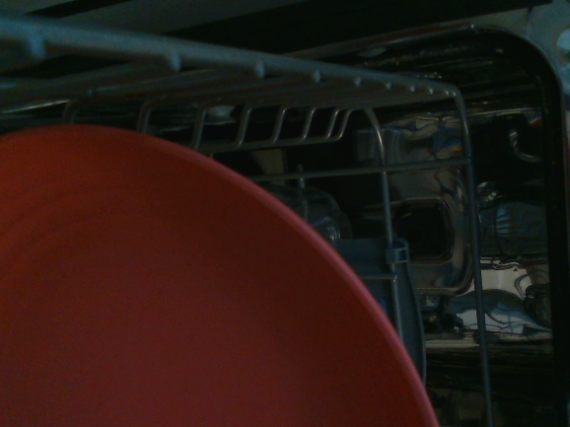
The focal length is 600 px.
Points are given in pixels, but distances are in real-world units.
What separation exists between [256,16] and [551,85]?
0.171 m

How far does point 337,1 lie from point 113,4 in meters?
0.161

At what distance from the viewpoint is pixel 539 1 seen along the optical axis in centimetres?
29.2

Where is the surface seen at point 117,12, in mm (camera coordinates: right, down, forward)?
(-112, -135, 406)

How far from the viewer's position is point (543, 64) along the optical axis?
0.992 ft

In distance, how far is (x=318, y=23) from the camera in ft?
1.136

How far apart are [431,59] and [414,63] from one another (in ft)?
0.034

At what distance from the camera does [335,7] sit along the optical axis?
339mm

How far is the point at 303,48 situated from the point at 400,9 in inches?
2.42

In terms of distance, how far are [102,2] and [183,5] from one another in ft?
0.213

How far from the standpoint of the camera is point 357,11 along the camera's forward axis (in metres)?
0.334

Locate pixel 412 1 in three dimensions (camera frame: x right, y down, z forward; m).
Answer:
(0.068, -0.113, 0.320)

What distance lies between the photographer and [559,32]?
294 mm

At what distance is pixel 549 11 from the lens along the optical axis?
293 mm

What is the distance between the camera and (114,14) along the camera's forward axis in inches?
16.06

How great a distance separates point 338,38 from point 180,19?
0.109m

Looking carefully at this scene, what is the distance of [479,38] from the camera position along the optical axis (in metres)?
0.323

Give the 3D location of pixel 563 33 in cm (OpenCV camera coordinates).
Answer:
(13.6, -8.8, 29.3)
